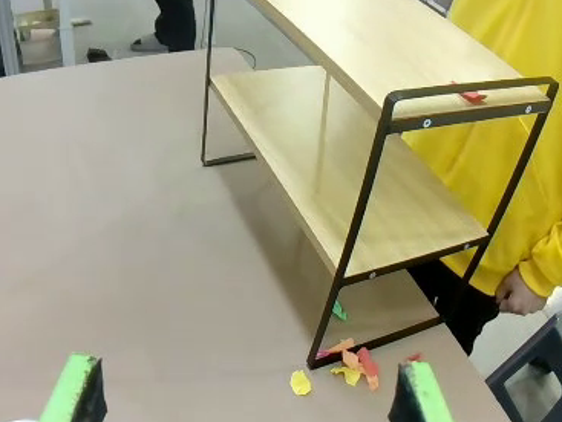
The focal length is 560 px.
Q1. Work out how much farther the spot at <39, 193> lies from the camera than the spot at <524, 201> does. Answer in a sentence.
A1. Behind the spot at <524, 201>, at a greater camera distance, sits the spot at <39, 193>, by 19.9cm.

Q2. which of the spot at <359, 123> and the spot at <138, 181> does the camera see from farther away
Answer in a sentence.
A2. In terms of distance to the camera, between the spot at <359, 123> and the spot at <138, 181> the larger belongs to the spot at <138, 181>.

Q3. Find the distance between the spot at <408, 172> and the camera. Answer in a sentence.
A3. From where the picture was taken, the spot at <408, 172> is about 59.3cm away.

